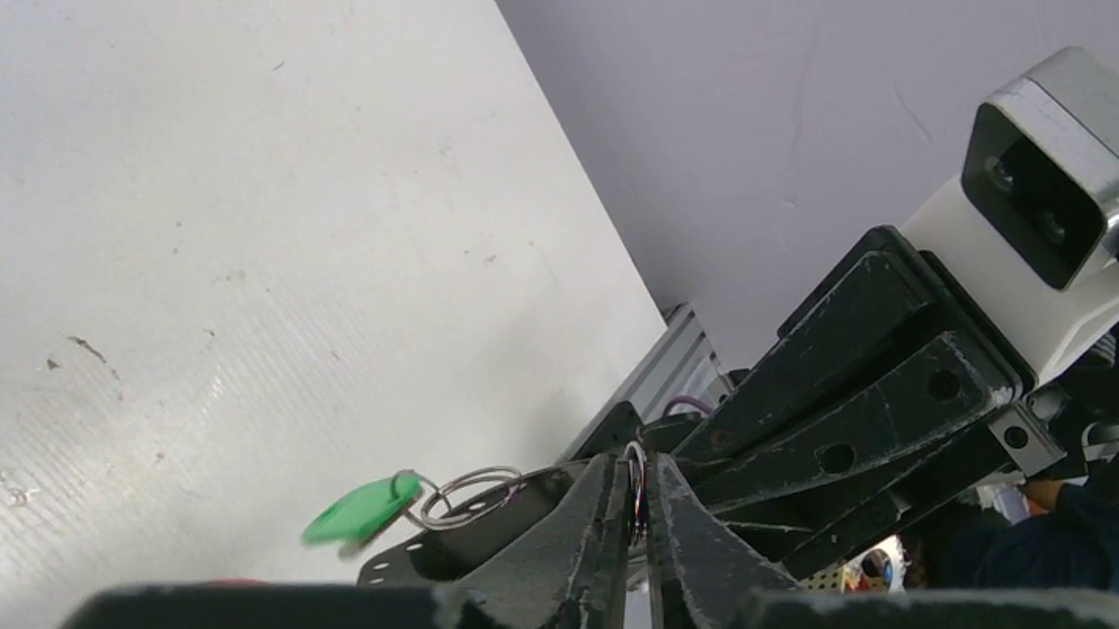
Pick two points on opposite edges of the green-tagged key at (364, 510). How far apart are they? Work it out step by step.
True span ≈ 7.3 cm
Opposite edges: (319, 543), (414, 476)
Apparent span = √((414 − 319)² + (543 − 476)²) = 116 px
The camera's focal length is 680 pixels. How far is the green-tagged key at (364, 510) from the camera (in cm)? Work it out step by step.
Distance from the camera = focal length × true span / apparent span = 680 × 7.3 / 116 = 42.8 cm
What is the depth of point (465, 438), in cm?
49.9
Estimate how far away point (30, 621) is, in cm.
28.2
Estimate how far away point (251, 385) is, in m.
0.383
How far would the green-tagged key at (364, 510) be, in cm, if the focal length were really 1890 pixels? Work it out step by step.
Distance from the camera = focal length × true span / apparent span = 1890 × 7.3 / 116 = 118.9 cm
